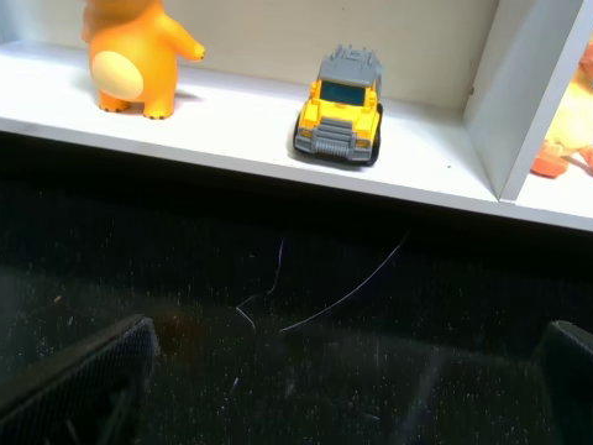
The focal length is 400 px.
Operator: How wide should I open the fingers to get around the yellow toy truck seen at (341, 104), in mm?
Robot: approx. 53 millimeters
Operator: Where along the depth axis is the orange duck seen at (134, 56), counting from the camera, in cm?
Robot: approx. 29.5 centimeters
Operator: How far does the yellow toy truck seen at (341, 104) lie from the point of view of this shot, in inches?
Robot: approx. 11.2 inches
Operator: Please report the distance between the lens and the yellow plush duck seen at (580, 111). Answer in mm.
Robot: approx. 330 millimeters
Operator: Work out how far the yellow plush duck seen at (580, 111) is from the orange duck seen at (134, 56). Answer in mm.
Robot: approx. 357 millimeters
